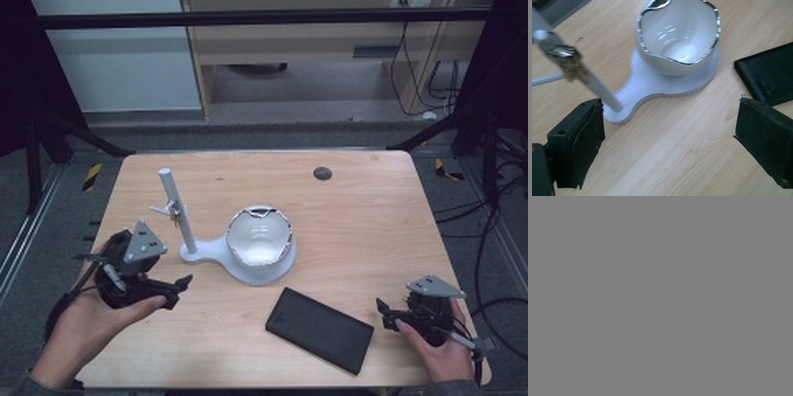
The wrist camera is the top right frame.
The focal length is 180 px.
depth reading for the white bowl at 680,34 (m) = 0.345
viewer distance to the black slab at 784,67 (m) = 0.298
distance from camera to the spot at 574,183 (m) = 0.067
the black slab at 784,67 to the spot at 693,21 straight line (m) = 0.169
